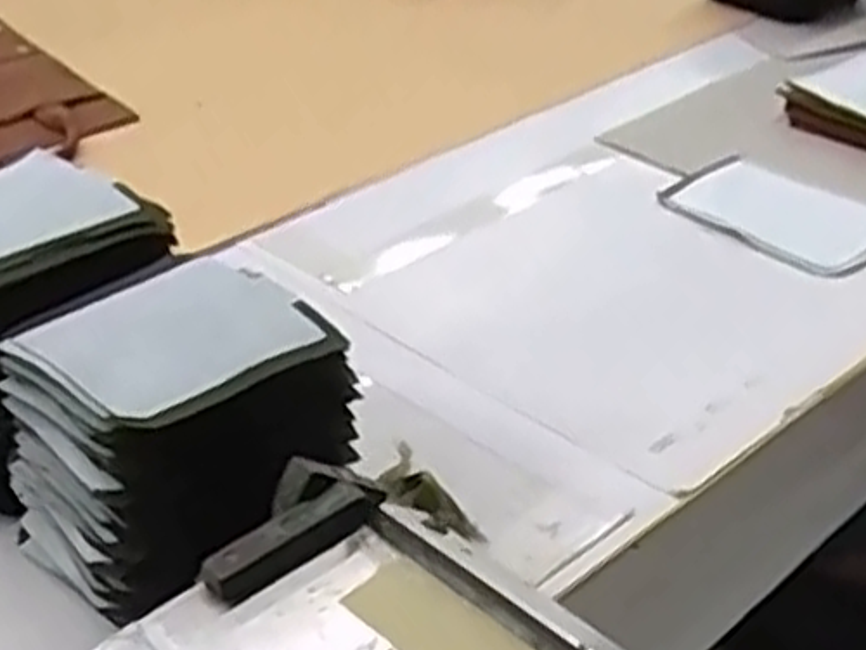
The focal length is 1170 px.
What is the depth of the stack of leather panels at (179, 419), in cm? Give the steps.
Opposite edges: (21, 544), (322, 316)
Physical size ≈ 21.3 cm
Size in the image = sqrt((322 - 21)^2 + (544 - 316)^2) = 378 px
Depth = focal length * physical size / size in the image = 1170 * 21.3 / 378 = 65.9 cm
